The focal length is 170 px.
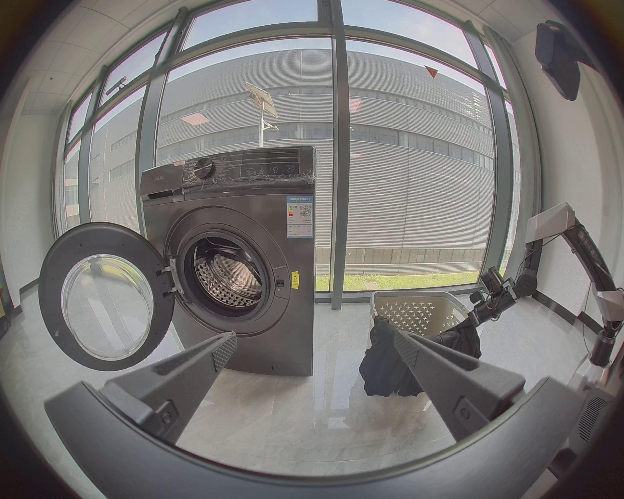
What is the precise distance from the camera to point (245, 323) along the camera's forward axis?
1.720ft

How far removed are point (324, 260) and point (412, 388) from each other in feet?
2.773

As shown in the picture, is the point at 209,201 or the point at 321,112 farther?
the point at 321,112

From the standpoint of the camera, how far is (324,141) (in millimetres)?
937

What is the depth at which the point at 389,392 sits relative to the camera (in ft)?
1.342

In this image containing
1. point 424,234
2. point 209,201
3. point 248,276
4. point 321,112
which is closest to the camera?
point 209,201

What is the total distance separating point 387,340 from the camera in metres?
0.412

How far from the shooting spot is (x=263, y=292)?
489 millimetres

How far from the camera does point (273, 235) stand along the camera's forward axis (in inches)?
17.17

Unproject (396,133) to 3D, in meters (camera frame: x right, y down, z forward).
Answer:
(0.538, -0.747, 0.879)

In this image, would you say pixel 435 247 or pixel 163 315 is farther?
pixel 435 247

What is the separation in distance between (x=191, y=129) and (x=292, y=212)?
1.253 m

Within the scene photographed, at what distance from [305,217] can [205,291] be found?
18.90 inches

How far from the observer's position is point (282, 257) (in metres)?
0.456

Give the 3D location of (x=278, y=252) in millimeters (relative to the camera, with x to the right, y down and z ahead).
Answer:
(-92, 8, 454)

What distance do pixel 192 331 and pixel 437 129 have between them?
1815mm

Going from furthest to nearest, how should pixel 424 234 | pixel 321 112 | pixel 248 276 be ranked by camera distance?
1. pixel 424 234
2. pixel 321 112
3. pixel 248 276

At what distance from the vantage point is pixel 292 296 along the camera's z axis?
486 mm

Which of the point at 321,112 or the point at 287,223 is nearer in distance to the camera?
the point at 287,223

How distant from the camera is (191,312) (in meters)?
0.525

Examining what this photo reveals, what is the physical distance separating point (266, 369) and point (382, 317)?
50.5 cm

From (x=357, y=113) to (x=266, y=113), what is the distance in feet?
1.899

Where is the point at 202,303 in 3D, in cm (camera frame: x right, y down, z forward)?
(-39.2, 19.3, 52.1)
